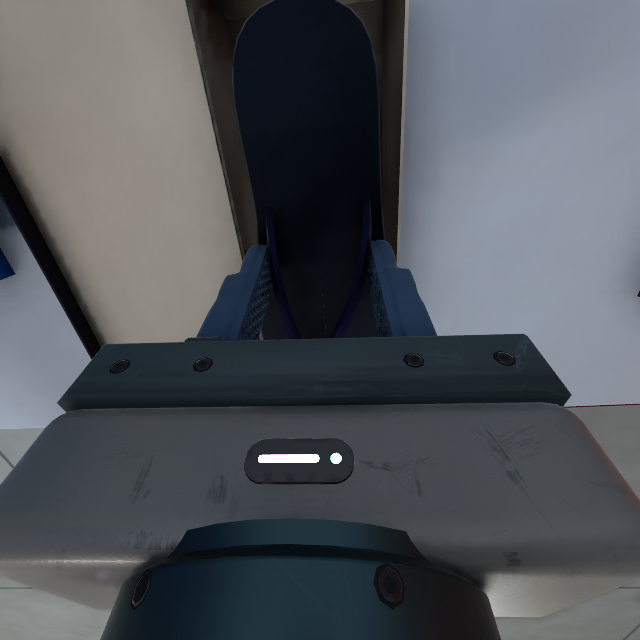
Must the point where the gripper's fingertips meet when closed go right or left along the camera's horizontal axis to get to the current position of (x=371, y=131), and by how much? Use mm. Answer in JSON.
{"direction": "right", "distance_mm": 23}

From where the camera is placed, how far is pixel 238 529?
0.043m

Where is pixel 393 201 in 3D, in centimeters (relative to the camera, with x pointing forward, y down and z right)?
(19.6, -7.6, 4.7)

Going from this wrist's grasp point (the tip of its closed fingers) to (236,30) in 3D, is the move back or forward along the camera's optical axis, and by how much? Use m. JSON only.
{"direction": "forward", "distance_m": 0.037}

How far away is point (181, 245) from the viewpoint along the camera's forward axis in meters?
0.185

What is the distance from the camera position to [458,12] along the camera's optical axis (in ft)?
0.630

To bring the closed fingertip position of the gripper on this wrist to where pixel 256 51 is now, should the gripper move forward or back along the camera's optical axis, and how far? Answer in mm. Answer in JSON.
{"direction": "back", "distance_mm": 36}

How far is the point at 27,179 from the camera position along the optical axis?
0.507 feet

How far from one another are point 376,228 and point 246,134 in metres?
0.075

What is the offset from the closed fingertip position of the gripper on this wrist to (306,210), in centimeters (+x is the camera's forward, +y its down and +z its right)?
(-0.5, -2.4, -0.7)

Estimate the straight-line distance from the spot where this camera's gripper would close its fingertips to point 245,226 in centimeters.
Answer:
7.3

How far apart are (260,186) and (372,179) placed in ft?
0.179

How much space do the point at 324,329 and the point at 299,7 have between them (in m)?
0.146

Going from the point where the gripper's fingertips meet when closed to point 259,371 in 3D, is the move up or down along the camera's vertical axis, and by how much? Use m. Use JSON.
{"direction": "down", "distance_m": 0.044}

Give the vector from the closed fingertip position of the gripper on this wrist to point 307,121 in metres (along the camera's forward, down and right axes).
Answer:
(-0.024, -0.057, -0.005)

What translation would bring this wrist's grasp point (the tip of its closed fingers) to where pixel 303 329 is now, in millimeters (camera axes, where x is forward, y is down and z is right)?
(29, 37, -10)

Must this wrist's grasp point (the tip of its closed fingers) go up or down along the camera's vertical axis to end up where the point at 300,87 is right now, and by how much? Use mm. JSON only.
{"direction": "up", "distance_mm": 68}

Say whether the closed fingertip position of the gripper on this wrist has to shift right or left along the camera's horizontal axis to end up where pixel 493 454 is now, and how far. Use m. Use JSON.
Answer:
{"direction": "right", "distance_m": 0.030}

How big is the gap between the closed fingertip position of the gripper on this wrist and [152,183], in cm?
10.1

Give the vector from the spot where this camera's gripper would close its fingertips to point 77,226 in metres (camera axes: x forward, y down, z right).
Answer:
(0.008, -0.020, -0.133)
